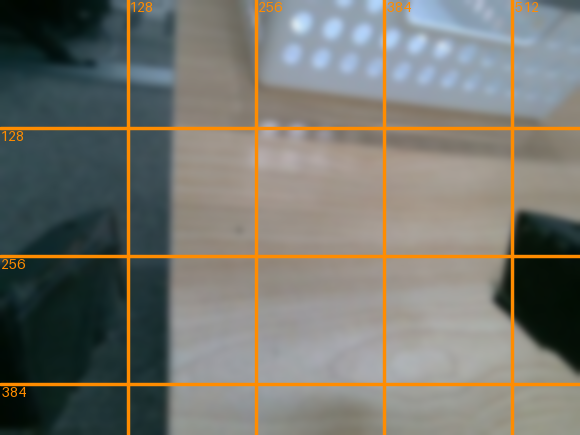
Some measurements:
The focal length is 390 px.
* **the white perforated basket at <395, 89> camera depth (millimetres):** 217
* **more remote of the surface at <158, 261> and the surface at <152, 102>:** surface at <152, 102>
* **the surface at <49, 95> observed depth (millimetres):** 1067
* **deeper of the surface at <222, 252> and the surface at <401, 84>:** surface at <401, 84>
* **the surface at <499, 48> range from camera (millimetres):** 205
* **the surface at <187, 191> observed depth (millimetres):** 149
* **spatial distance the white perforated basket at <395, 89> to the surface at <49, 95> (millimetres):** 1154
